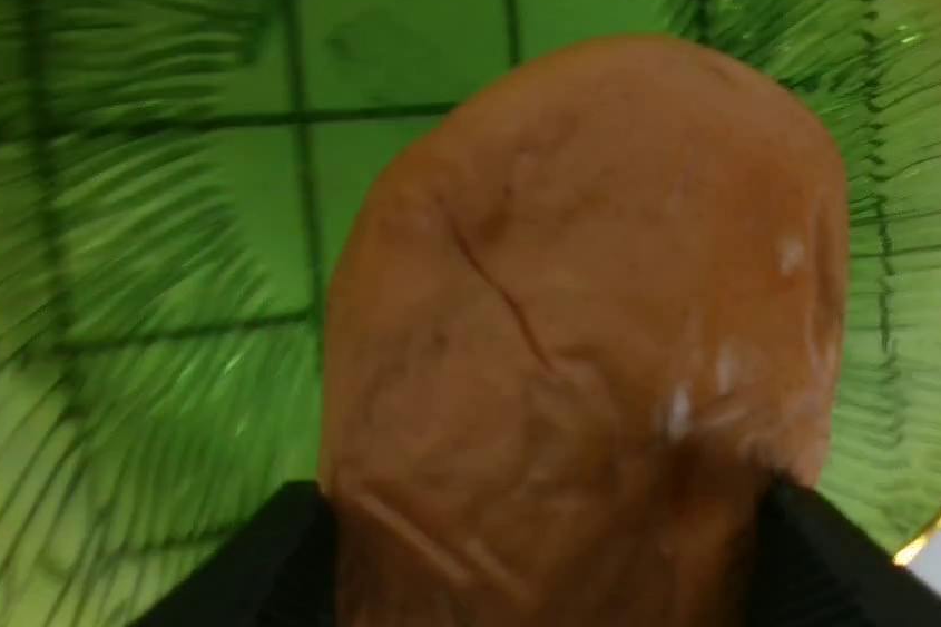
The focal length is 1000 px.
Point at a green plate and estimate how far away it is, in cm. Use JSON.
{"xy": [85, 229], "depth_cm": 18.7}
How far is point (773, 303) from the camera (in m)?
0.106
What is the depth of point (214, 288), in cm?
19.7
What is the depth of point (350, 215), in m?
0.208
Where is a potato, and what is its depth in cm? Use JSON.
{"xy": [587, 285], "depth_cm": 10.0}
